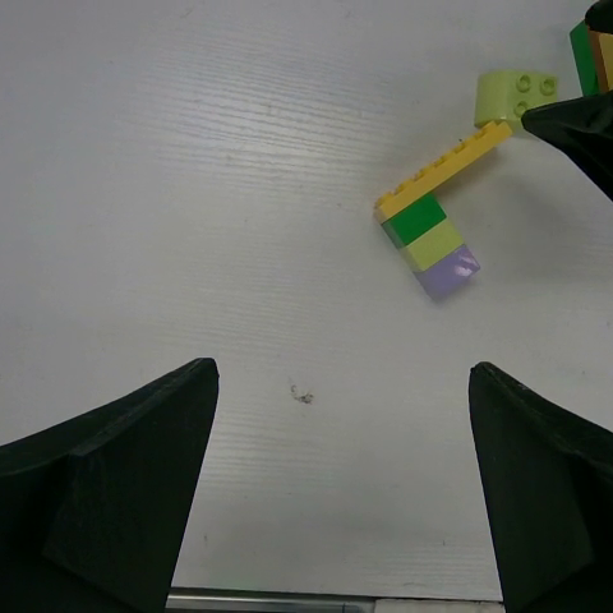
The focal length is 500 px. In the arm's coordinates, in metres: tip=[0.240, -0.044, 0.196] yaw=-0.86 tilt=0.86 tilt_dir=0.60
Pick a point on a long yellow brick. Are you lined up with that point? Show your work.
Long yellow brick: pixel (494, 133)
Spot straight below the gripper: (314, 332)
Error right in the picture ≈ 0.107 m
Error up in the picture ≈ 0.123 m
Picture right, in the arm's axes = (cos(yaw), sin(yaw)) = (cos(-0.86), sin(-0.86)) = (0.652, -0.758)
Picture up, in the arm's axes = (-sin(yaw), cos(yaw)) = (0.758, 0.652)
Move = error right * picture right + error up * picture up = 0.107 * (0.652, -0.758) + 0.123 * (0.758, 0.652) = (0.163, -0.001) m
New position = tip + move = (0.240, -0.044) + (0.163, -0.001) = (0.403, -0.045) m
Length of the move = sqrt(0.163^2 + (-0.001)^2) = 0.163 m
Lined up (within 0.02 m)? 0.163 >= 0.02, so no
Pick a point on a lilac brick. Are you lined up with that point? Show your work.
Lilac brick: pixel (457, 267)
Spot straight below the gripper: (314, 332)
Error right in the picture ≈ 0.086 m
Error up in the picture ≈ 0.041 m
Picture right, in the arm's axes = (cos(yaw), sin(yaw)) = (cos(-0.86), sin(-0.86)) = (0.652, -0.758)
Picture up, in the arm's axes = (-sin(yaw), cos(yaw)) = (0.758, 0.652)
Move = error right * picture right + error up * picture up = 0.086 * (0.652, -0.758) + 0.041 * (0.758, 0.652) = (0.087, -0.038) m
New position = tip + move = (0.240, -0.044) + (0.087, -0.038) = (0.327, -0.082) m
Length of the move = sqrt(0.087^2 + (-0.038)^2) = 0.095 m
Lined up (within 0.02 m)? 0.095 >= 0.02, so no
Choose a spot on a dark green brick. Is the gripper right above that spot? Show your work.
Dark green brick: pixel (415, 220)
Spot straight below the gripper: (314, 332)
Error right in the picture ≈ 0.059 m
Error up in the picture ≈ 0.070 m
Picture right, in the arm's axes = (cos(yaw), sin(yaw)) = (cos(-0.86), sin(-0.86)) = (0.652, -0.758)
Picture up, in the arm's axes = (-sin(yaw), cos(yaw)) = (0.758, 0.652)
Move = error right * picture right + error up * picture up = 0.059 * (0.652, -0.758) + 0.070 * (0.758, 0.652) = (0.092, 0.001) m
New position = tip + move = (0.240, -0.044) + (0.092, 0.001) = (0.332, -0.043) m
Length of the move = sqrt(0.092^2 + 0.001^2) = 0.092 m
Lined up (within 0.02 m)? 0.092 >= 0.02, so no
